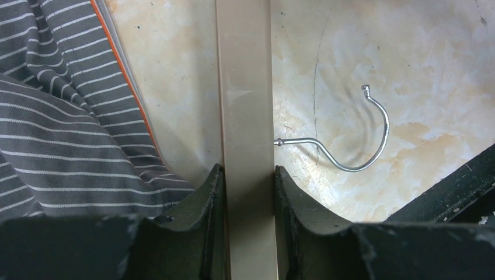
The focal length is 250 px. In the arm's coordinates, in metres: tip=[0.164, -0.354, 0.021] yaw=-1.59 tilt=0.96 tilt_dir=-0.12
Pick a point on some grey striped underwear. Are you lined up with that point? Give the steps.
Grey striped underwear: at (83, 167)
Spot straight below the gripper: (251, 172)
Error right in the image ≈ -0.089 m
Error up in the image ≈ 0.003 m
Image right, in the arm's axes = (cos(yaw), sin(yaw)) = (cos(-1.59), sin(-1.59)) = (-0.019, -1.000)
Image up, in the arm's axes = (-sin(yaw), cos(yaw)) = (1.000, -0.019)
Move = error right · image right + error up · image up = -0.089 · (-0.019, -1.000) + 0.003 · (1.000, -0.019) = (0.005, 0.089) m
Goal = tip + move = (0.164, -0.354) + (0.005, 0.089) = (0.169, -0.265) m
Length of the move = √(0.005² + 0.089²) = 0.089 m
Lined up (within 0.02 m)? 0.089 ≥ 0.02, so no
